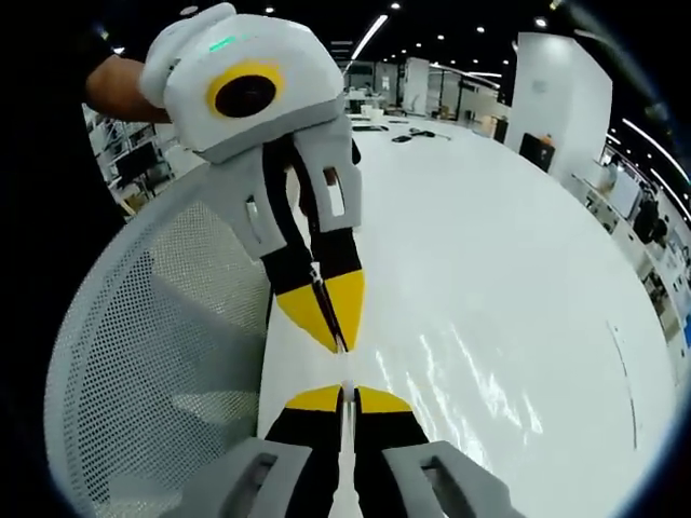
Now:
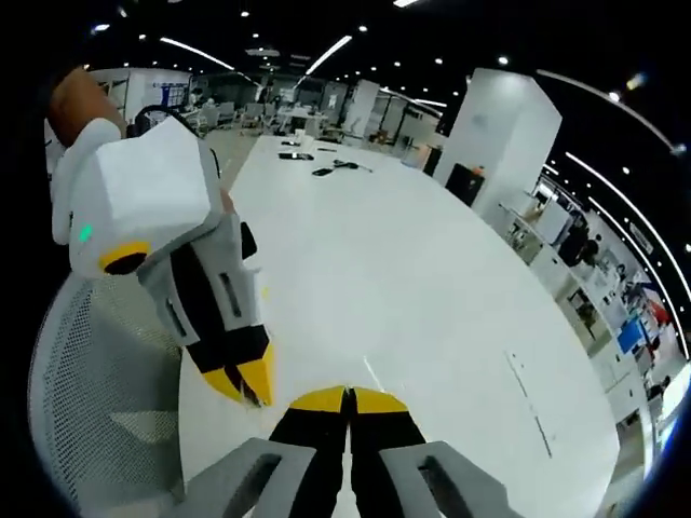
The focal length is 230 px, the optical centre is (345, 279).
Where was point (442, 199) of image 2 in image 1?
[517, 165]
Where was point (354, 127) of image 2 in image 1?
[415, 105]
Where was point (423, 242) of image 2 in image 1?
[517, 204]
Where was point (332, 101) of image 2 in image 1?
[385, 83]
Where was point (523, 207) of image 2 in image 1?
[595, 178]
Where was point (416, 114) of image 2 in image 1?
[472, 88]
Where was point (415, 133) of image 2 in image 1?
[475, 106]
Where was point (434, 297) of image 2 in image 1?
[540, 259]
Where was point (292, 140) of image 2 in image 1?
[360, 116]
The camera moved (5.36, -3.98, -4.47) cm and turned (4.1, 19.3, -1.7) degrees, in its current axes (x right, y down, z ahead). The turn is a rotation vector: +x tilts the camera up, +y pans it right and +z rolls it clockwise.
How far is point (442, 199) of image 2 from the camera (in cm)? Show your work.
Match in image 1: (517, 165)
Lens distortion: too large to triangulate
Depth ≈ 110.5 cm
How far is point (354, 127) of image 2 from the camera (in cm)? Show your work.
Match in image 1: (415, 105)
Lens distortion: too large to triangulate
Depth ≈ 514.5 cm
